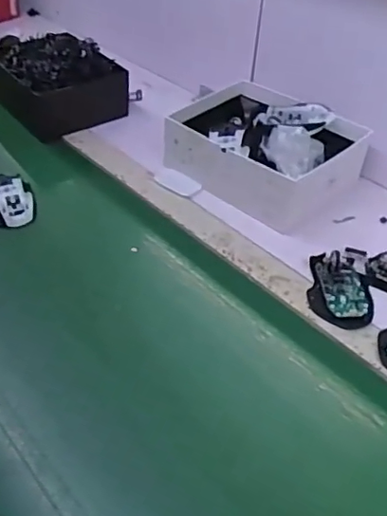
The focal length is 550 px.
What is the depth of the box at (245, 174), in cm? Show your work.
Opposite edges: (165, 117), (349, 189)
Real size ~ 30.1 cm
Size in pixels = sqrt((349 - 165)**2 + (189 - 117)**2) = 198 px
Depth = focal length * real size / size in pixels = 550 * 30.1 / 198 = 83.6 cm
